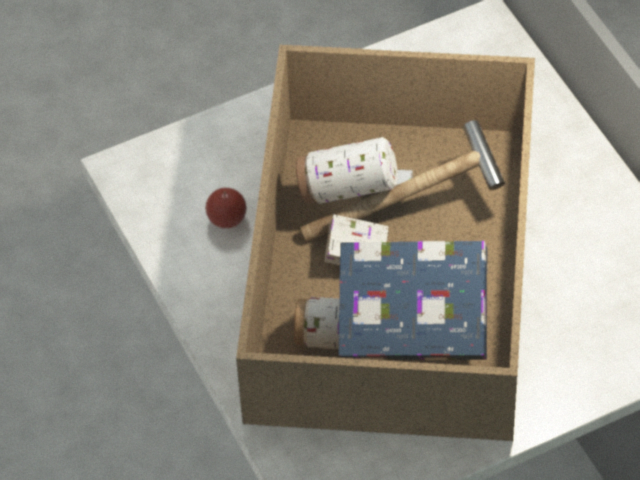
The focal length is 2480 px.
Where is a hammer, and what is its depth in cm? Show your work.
Location: (422, 182)
Opposite edges: (303, 233), (491, 152)
Apparent size = sqrt((491 - 303)^2 + (233 - 152)^2) = 205 px
Real size ≈ 31.6 cm
Distance = focal length * real size / apparent size = 2480 * 31.6 / 205 = 382.3 cm
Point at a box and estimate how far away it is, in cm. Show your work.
Location: (413, 300)
Opposite edges: (339, 300), (486, 300)
Apparent size = 486 - 339 = 147 px
Real size ≈ 21.5 cm
Distance = focal length * real size / apparent size = 2480 * 21.5 / 147 = 362.7 cm
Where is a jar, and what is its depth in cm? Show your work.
Location: (347, 171)
Opposite edges: (297, 181), (395, 161)
Apparent size = sqrt((395 - 297)^2 + (181 - 161)^2) = 100 px
Real size ≈ 15.3 cm
Distance = focal length * real size / apparent size = 2480 * 15.3 / 100 = 379.4 cm
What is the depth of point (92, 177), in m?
3.960
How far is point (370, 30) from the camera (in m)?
5.366
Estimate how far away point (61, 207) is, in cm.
509.3
